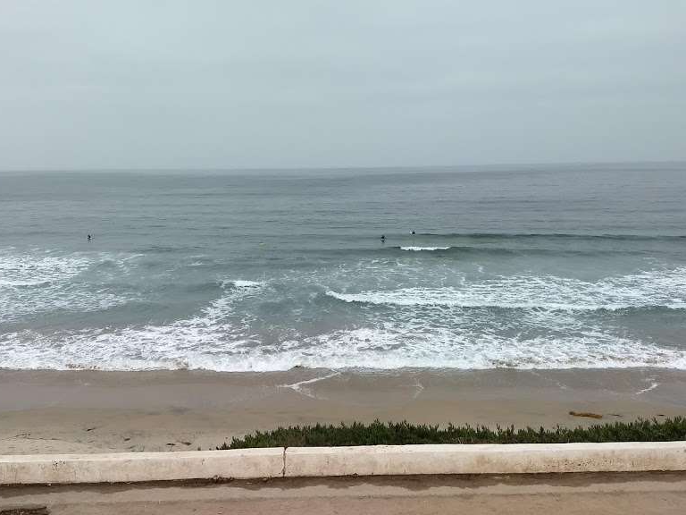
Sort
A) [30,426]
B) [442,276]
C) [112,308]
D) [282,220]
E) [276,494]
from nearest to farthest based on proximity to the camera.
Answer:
1. [276,494]
2. [30,426]
3. [112,308]
4. [442,276]
5. [282,220]

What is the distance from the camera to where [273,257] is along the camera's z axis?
93.6 ft

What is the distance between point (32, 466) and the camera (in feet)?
18.1

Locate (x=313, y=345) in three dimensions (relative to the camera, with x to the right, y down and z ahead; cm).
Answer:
(-91, 267, 1544)

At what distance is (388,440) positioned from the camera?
6860mm

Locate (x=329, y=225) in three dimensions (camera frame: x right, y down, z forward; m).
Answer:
(-1.12, -2.52, 40.58)

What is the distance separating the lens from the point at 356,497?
5247 millimetres

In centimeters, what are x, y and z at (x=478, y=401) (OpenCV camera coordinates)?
(319, 339, 1211)

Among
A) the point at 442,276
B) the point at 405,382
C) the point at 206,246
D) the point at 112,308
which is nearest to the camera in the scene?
the point at 405,382

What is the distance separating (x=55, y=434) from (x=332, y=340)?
313 inches

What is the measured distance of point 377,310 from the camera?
18896 mm

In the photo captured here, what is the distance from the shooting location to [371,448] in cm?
580

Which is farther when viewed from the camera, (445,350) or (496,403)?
(445,350)

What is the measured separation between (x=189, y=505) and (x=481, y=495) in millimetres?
2976

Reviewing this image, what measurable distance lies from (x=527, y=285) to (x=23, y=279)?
2303cm

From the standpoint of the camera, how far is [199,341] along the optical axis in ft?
51.8

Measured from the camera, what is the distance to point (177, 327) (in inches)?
673

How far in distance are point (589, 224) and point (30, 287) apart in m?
36.5

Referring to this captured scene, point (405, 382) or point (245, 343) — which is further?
point (245, 343)

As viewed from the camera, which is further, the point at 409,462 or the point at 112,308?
the point at 112,308

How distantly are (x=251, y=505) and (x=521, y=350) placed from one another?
1162cm

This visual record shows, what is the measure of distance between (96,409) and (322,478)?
8.13 m

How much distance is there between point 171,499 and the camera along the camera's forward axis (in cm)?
521
